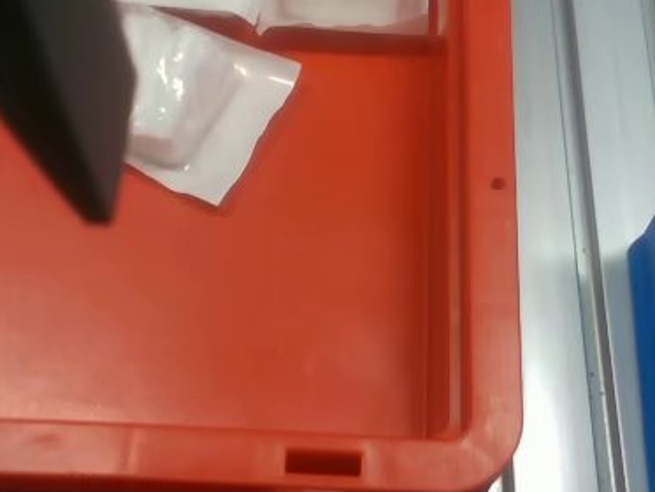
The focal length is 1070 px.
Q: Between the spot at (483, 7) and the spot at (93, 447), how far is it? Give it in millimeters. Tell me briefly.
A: Around 193 mm, point to point.
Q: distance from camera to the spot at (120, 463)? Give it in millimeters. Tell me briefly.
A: 296 mm, roughly.
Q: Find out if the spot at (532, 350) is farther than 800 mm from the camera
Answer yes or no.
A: no
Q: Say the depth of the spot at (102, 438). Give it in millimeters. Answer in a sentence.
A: That's 299 mm.
